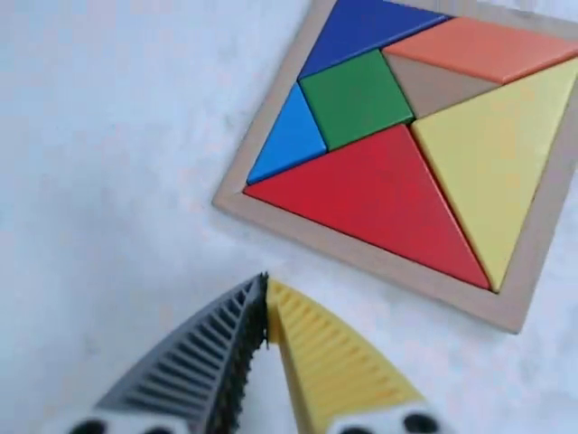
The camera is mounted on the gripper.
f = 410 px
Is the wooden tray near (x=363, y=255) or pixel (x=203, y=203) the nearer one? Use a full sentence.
The nearer to the camera, of the wooden tray near (x=363, y=255) and pixel (x=203, y=203), is the wooden tray near (x=363, y=255).
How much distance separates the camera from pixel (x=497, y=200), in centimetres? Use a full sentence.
Seen from the camera, pixel (x=497, y=200) lies at a depth of 14.9 centimetres.
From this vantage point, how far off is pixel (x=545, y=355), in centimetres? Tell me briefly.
Pixel (x=545, y=355) appears at a camera distance of 13.4 centimetres.
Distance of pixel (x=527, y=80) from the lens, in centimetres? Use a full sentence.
From the viewpoint of this photo, pixel (x=527, y=80) is 16.0 centimetres away.
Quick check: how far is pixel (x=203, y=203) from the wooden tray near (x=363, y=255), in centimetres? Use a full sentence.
The Euclidean distance from pixel (x=203, y=203) to the wooden tray near (x=363, y=255) measures 7.1 centimetres.
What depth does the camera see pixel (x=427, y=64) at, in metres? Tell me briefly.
The z-distance from the camera to pixel (x=427, y=64) is 0.167 metres.
